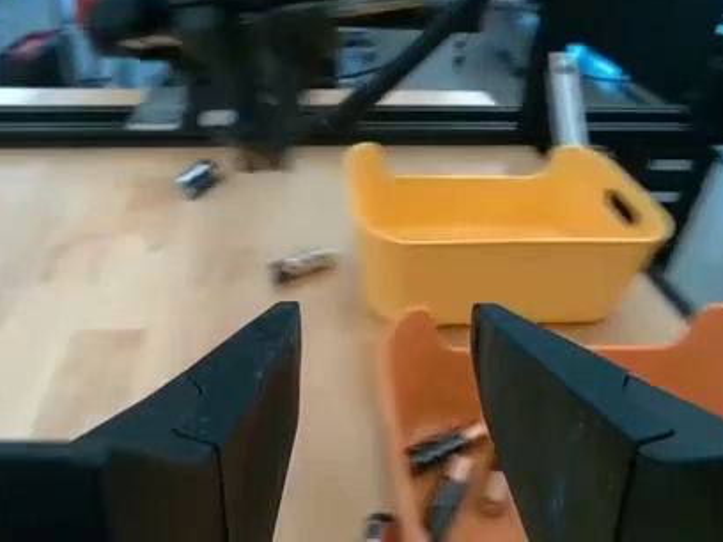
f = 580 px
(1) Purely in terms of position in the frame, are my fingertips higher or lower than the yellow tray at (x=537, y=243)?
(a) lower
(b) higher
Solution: a
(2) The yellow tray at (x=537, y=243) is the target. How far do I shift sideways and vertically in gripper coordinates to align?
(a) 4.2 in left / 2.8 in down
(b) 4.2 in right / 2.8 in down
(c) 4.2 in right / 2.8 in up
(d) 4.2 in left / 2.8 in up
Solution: b
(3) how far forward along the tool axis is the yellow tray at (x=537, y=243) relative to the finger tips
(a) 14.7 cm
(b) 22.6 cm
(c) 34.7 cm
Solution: b
